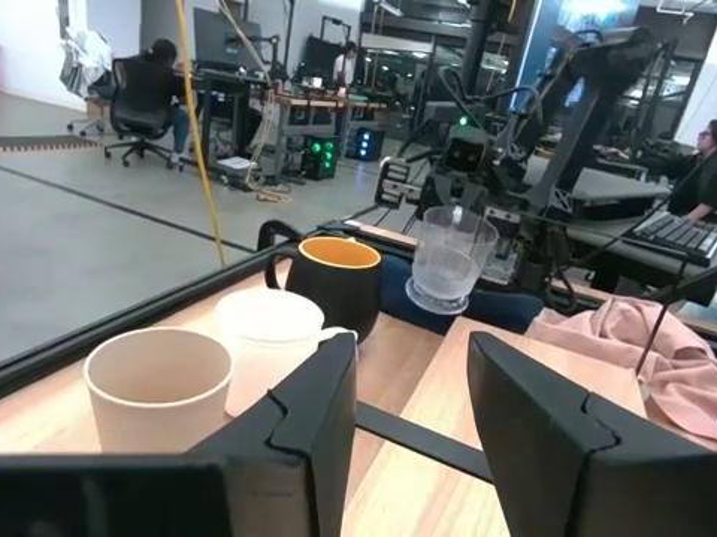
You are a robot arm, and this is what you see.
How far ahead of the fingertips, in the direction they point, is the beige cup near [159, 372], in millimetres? 178 millimetres
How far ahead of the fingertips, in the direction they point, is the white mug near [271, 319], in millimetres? 262 millimetres
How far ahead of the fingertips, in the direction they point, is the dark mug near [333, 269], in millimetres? 357 millimetres
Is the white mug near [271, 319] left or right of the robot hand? Left
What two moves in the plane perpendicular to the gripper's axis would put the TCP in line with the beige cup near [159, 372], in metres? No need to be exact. 0.15 metres left / 0.11 metres down
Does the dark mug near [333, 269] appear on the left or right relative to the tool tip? Left
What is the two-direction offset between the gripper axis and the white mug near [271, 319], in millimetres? 92 millimetres left / 116 millimetres down
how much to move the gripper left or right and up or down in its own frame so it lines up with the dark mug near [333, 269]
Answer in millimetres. 47 millimetres left / 105 millimetres down
